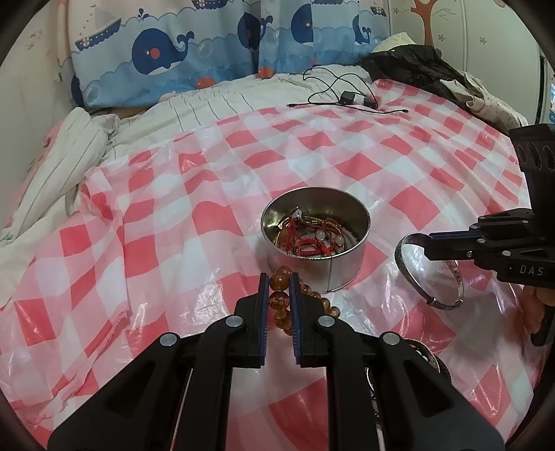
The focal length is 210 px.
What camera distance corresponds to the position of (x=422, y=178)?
0.25 m

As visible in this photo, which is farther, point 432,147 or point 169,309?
point 432,147

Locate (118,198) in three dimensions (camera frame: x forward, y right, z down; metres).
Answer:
(0.312, -0.289, -0.051)

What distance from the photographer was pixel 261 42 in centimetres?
64.1

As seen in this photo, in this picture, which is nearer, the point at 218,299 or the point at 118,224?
the point at 218,299

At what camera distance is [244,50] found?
72.2 centimetres

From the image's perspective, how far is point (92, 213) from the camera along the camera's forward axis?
26.6 centimetres

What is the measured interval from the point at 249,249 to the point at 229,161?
0.662ft

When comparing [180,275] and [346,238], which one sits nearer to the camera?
[180,275]

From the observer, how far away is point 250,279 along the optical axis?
18.1 centimetres

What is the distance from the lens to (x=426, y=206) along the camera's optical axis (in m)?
0.22

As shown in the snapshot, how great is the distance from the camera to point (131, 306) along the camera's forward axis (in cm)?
16.0

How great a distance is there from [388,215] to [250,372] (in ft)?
0.70

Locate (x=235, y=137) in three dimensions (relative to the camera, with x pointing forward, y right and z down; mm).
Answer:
(413, -86, -184)

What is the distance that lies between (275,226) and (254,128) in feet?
1.03

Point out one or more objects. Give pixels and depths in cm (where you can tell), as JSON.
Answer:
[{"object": "red-and-white checked cloth", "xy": [156, 243], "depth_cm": 21.5}, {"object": "round metal tin", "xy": [314, 239], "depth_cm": 21.5}, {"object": "silver bangle", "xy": [428, 274]}]

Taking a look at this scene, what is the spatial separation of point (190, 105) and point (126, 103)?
314 mm

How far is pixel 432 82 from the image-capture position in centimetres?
47.2
